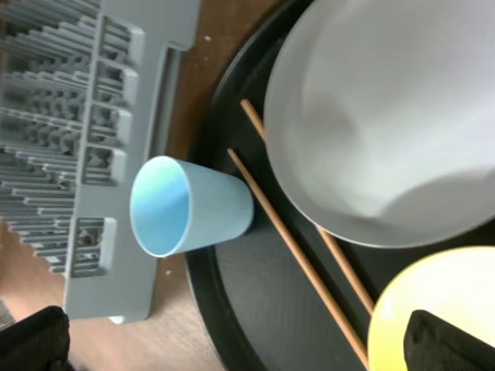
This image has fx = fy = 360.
Relative to the gripper, how far over to the left or right is the blue cup (mm)? Answer in a sentence.
I'd say 32 mm to the left.

How should the TCP move, along its own three axes, to reach the plate @ <426, 99> (mm)? Reply in plain English.
To get to the plate @ <426, 99>: 119 mm to the right, 35 mm up and 156 mm forward.

Before grasping the thin wooden chopstick @ <355, 283>, does the gripper need to go left?
nope

Compute the distance along the gripper's forward axis from the finger tips to the thin wooden chopstick @ <355, 283>. (Unit: mm) Tell me briefly.
About 128 mm along the axis.

What distance separates the blue cup from the camera (mm)? Tell me briefly.
246 mm from the camera.

